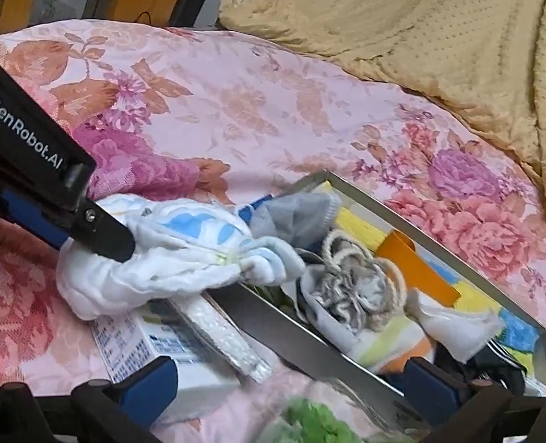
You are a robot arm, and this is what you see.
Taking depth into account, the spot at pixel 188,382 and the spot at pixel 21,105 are 14 cm apart.
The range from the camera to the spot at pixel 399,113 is 62 cm.
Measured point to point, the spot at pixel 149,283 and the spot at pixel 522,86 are 83 cm apart.
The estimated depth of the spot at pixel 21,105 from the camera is 9 cm.
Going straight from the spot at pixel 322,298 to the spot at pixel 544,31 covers 89 cm.
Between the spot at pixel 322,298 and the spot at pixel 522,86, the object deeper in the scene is the spot at pixel 522,86.
